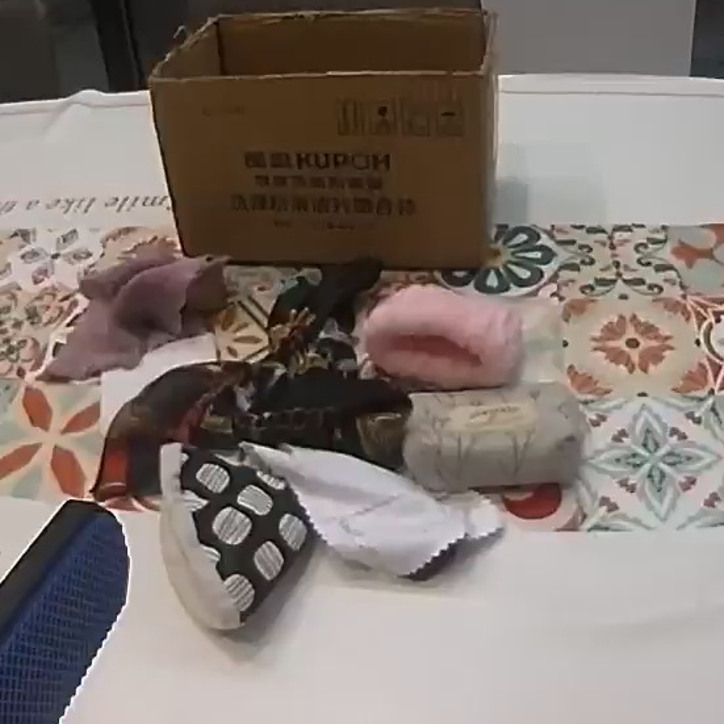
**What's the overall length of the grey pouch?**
Roughly 9.6 centimetres

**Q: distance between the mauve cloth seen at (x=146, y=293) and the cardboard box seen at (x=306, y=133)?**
Roughly 15.0 centimetres

